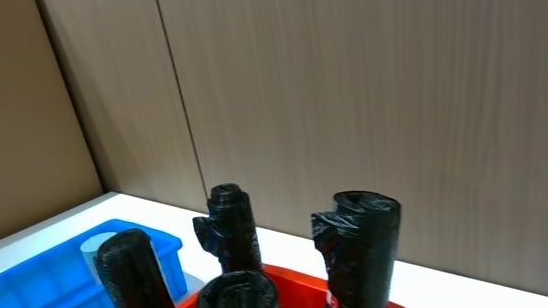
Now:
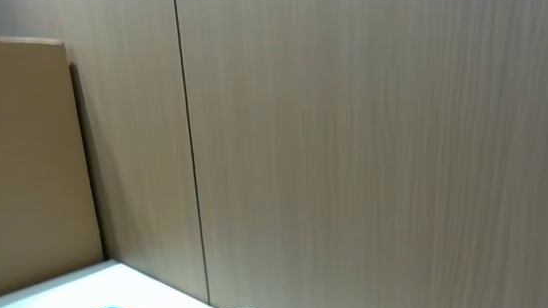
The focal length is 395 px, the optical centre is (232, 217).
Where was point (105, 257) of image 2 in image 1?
[104, 190]
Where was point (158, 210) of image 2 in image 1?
[147, 128]
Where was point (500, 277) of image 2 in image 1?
[492, 110]
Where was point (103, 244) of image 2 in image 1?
[100, 178]
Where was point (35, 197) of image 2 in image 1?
[23, 135]
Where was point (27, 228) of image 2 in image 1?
[21, 167]
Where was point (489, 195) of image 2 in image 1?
[477, 20]
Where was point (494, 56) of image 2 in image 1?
out of view
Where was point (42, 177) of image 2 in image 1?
[26, 113]
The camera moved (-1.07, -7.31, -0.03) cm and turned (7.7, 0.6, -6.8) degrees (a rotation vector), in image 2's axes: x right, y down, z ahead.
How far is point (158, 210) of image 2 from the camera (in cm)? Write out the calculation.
Match in image 1: (147, 128)
Lens distortion: small
With the camera's turn undone = (147, 128) rotated by (-7.7, -0.6, 6.8) degrees = (152, 173)
Disparity in y = 173 - 210 = -37 px
Pixels from centre = 173 - 217 = -44 px
Depth = (focal length * move down - pixels from centre * move ahead) / disparity = (395 * (-7.31) - (-44) * (-0.03)) / (-37) = (-2887.45 - 1.32) / (-37) = -2888.77 / (-37) = 78.1 cm
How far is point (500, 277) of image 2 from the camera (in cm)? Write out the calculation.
Match in image 1: (492, 110)
Lens distortion: small
With the camera's turn undone = (492, 110) rotated by (-7.7, -0.6, 6.8) degrees = (488, 196)
Disparity in y = 196 - 277 = -81 px
Pixels from centre = 196 - 217 = -21 px
Depth = (focal length * move down - pixels from centre * move ahead) / disparity = (395 * (-7.31) - (-21) * (-0.03)) / (-81) = (-2887.45 - 0.63) / (-81) = -2888.08 / (-81) = 35.7 cm
